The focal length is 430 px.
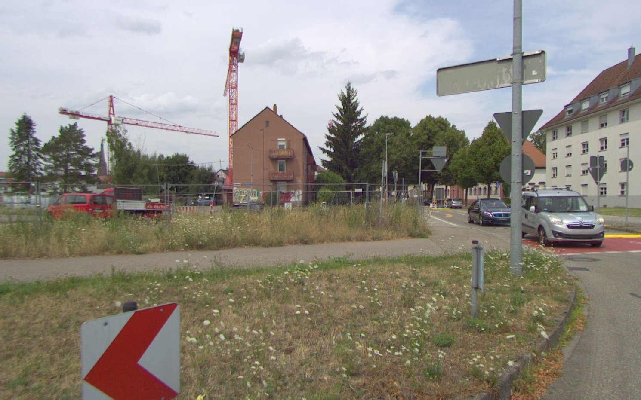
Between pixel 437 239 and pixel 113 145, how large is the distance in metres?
62.5

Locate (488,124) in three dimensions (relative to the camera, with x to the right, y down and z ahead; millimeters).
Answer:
(22173, -9635, 57707)

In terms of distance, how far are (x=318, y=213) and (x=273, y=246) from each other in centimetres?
397

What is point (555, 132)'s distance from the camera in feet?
215

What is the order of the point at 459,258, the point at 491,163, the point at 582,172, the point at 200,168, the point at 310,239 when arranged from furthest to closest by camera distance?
the point at 200,168 → the point at 582,172 → the point at 491,163 → the point at 310,239 → the point at 459,258

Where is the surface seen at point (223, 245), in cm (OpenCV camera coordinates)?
(-293, 133, 1283)

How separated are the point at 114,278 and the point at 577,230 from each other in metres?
13.2

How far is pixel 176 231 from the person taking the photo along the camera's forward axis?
13.1 metres

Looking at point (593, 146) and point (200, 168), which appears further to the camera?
point (200, 168)

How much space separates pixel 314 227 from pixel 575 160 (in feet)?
190

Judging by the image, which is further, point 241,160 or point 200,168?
point 200,168

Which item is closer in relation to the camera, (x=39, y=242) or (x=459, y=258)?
(x=459, y=258)

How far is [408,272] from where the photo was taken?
8133 millimetres

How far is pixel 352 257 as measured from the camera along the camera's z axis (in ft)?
32.5

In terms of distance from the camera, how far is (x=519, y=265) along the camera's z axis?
325 inches

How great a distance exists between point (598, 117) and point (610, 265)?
5422cm

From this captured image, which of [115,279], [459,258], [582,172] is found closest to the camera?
[115,279]

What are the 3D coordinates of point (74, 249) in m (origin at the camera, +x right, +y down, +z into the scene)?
(-6.63, 1.30, 11.22)

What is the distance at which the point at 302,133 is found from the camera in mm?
56028

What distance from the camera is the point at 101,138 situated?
210 feet

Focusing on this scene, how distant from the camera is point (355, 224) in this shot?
1581cm

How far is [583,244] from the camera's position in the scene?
14092mm

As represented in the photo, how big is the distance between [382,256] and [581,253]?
6.16 m
